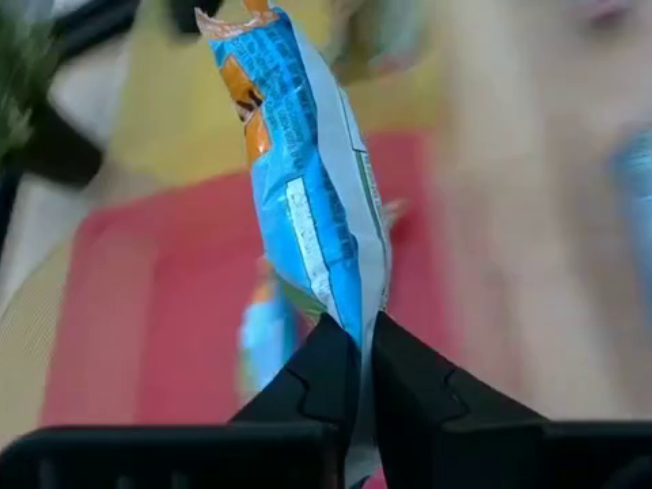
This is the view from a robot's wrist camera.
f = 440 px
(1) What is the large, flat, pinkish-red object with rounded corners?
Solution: It appears to be a tray.
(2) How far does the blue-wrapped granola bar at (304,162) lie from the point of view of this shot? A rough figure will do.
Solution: about 10cm
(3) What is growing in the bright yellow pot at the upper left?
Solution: The pot at the upper left is not bright yellow but dark, and it holds a green plant.
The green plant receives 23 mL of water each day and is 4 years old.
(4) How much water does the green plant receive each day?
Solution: The green plant receives 23 mL of water each day.
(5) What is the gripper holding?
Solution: A blue snack wrapper
